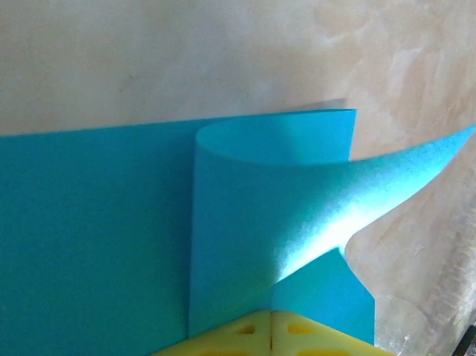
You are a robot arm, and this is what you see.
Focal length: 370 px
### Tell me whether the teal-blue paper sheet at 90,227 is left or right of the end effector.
left

